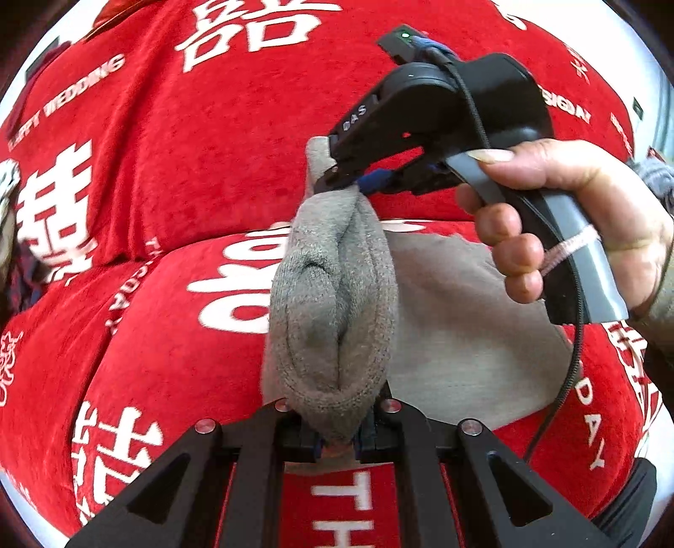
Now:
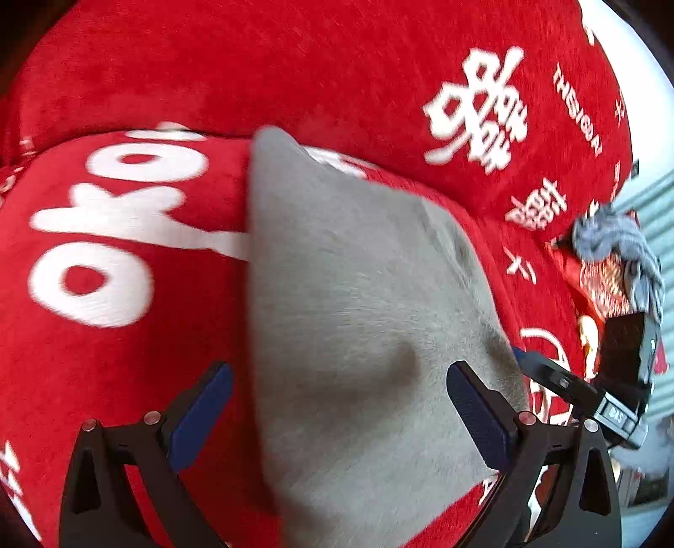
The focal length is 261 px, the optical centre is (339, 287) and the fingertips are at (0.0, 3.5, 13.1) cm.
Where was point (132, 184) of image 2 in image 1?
[269, 261]
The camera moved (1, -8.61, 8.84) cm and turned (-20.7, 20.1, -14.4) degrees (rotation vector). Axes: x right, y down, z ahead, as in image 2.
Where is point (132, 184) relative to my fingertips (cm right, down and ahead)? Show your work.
In image 1: (269, 261)
Lens distortion: too large to triangulate
Depth by eye ~ 15.7 cm
Right of the camera ~ -17.6 cm
Down from the camera ~ -8.7 cm
From the fingertips = (right, down, depth) - fingertips = (-17.6, -8.7, 15.7) - (0.0, 3.5, 13.1) = (-17.6, -12.2, 2.6) cm
Between the fingers? no
